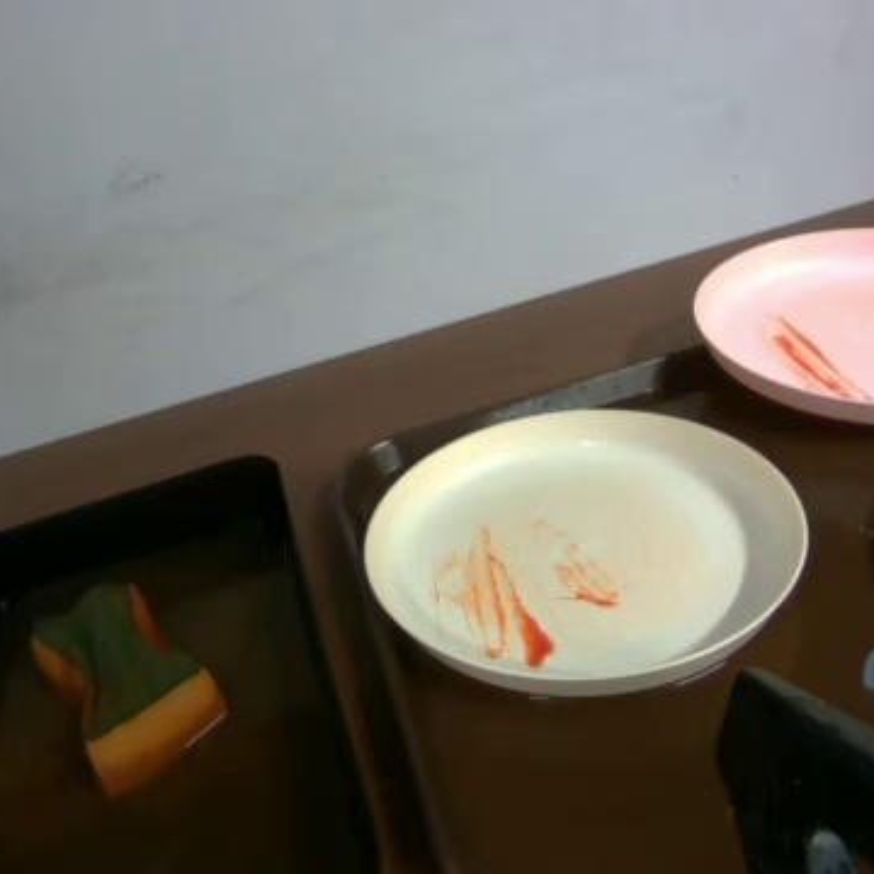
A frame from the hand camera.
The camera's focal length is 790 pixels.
### To place the sponge at the tray @ (564,780), which direction across the image would it travel, left or right?
right

### Would the gripper's fingertips be short of the sponge after a 8 cm push forward?
Yep.

